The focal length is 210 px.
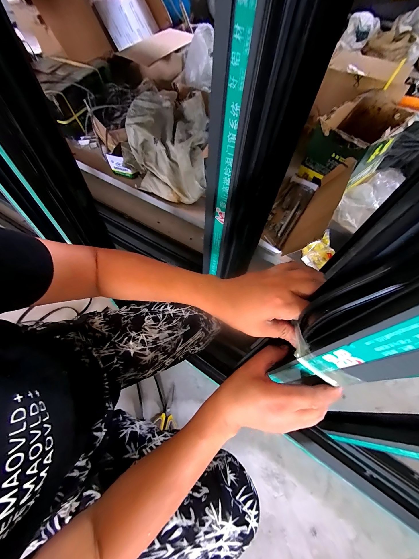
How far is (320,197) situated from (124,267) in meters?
0.857

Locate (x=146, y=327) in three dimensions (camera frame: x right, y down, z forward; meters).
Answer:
(-0.156, 0.119, 0.514)

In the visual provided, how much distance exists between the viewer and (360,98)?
2.909ft

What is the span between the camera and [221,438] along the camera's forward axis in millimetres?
265

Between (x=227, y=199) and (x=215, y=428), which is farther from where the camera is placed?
(x=227, y=199)

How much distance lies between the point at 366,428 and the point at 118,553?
0.515 m

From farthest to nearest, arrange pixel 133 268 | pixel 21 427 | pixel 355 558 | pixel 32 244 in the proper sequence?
pixel 355 558 > pixel 133 268 > pixel 32 244 > pixel 21 427

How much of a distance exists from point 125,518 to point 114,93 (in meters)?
1.549

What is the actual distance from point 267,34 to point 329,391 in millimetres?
374

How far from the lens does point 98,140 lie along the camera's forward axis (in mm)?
1058

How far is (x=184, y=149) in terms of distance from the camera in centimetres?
77.4

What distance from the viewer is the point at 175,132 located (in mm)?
807

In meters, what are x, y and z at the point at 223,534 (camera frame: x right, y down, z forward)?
(0.024, 0.437, 0.354)

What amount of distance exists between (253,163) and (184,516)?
0.598 m

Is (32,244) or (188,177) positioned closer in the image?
(32,244)

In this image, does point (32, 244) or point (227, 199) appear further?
point (227, 199)

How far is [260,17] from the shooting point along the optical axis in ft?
0.633

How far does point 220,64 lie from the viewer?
0.754 ft

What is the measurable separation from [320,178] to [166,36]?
1.332 meters

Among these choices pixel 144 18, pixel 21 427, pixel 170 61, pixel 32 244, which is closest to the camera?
pixel 21 427

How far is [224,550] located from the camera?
0.356 m

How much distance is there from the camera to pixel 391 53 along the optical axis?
1349mm

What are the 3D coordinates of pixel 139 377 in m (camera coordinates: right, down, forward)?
(-0.176, 0.244, 0.516)
